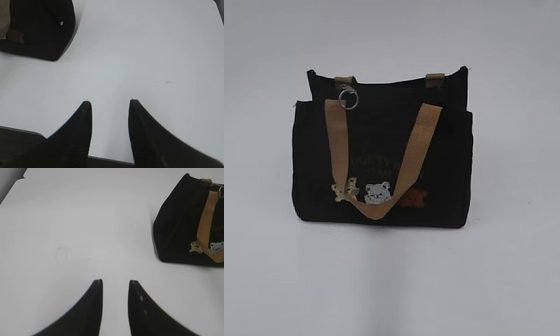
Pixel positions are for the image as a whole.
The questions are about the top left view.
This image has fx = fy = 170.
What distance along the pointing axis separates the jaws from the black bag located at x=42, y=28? 0.299 m
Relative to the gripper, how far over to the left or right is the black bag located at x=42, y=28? Left by 0.146 m
